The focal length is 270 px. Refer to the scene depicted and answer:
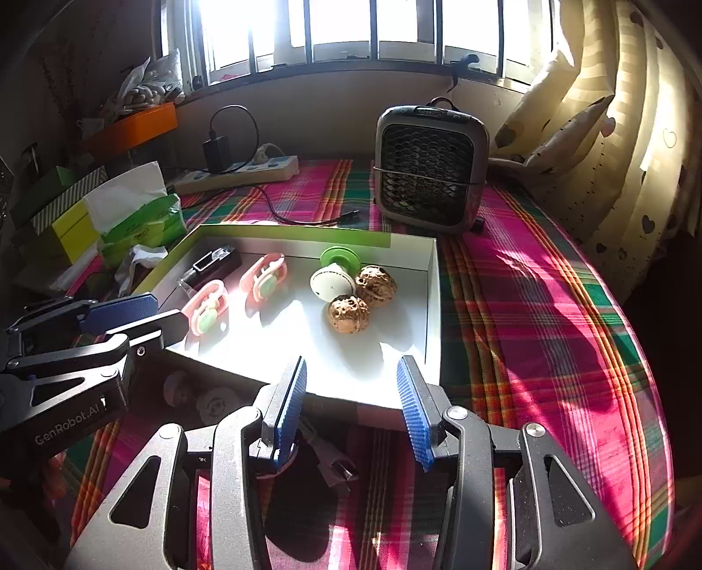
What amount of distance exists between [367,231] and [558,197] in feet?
2.016

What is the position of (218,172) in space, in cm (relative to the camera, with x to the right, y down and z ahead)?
(-24.7, -23.3, 43.4)

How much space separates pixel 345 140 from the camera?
527 millimetres

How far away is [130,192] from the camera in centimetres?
26.0

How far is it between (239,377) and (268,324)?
0.072 metres

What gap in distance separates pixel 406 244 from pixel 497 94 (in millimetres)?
506

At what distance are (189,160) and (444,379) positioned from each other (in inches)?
29.94

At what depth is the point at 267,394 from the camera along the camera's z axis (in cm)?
8.9

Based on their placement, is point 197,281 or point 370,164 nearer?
point 197,281

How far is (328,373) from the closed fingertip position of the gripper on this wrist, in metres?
0.043

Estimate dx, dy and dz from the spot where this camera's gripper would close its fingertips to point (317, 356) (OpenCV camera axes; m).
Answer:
(-0.022, 0.005, 0.048)

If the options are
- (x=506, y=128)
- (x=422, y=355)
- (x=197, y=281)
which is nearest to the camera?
(x=422, y=355)

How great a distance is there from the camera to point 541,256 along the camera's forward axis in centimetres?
25.3

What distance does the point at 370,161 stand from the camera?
489 mm

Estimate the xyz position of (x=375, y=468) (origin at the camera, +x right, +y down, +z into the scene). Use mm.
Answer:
(15, 95, 125)

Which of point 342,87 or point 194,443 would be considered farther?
point 342,87

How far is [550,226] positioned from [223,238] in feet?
1.422

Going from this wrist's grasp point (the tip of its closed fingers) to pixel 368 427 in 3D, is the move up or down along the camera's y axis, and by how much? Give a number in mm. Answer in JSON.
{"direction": "down", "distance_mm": 40}

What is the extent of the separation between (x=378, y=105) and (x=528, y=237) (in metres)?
0.407

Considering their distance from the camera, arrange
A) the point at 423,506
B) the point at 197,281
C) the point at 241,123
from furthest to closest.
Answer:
the point at 241,123
the point at 197,281
the point at 423,506

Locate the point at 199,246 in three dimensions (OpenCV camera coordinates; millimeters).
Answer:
(-162, -52, 259)

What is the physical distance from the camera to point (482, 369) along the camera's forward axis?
0.164 m

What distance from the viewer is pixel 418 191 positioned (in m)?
0.255

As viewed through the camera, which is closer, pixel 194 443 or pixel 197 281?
pixel 194 443

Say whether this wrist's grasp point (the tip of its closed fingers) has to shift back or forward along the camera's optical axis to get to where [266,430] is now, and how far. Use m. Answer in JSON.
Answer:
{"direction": "back", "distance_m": 0.056}

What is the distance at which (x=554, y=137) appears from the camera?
308 millimetres

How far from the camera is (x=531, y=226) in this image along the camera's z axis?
0.306 meters
